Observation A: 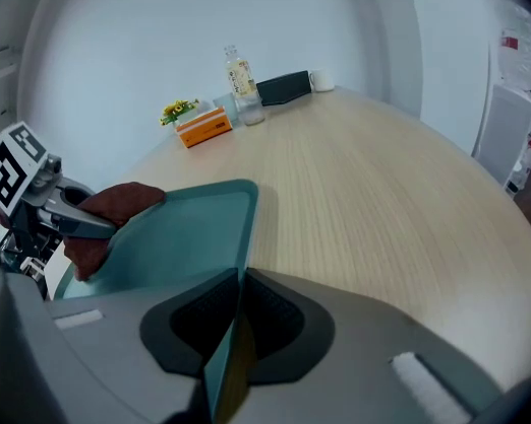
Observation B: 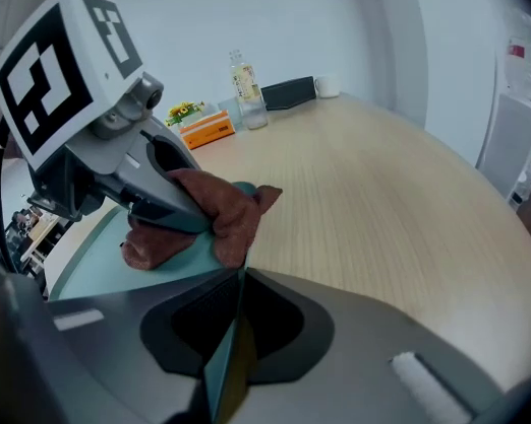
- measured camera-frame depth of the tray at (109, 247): 16.8 centimetres.
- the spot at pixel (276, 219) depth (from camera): 15.1 centimetres.
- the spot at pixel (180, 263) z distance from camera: 13.7 centimetres.
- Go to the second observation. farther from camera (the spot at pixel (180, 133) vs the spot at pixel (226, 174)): The spot at pixel (180, 133).
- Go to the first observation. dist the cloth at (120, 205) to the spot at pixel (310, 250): 23.8 centimetres.
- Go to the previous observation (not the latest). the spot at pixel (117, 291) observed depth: 12.5 centimetres.
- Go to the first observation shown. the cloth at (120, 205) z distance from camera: 15.6 centimetres.
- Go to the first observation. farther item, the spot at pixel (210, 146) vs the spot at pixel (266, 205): The spot at pixel (210, 146).
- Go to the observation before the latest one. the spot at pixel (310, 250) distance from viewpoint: 11.9 centimetres.
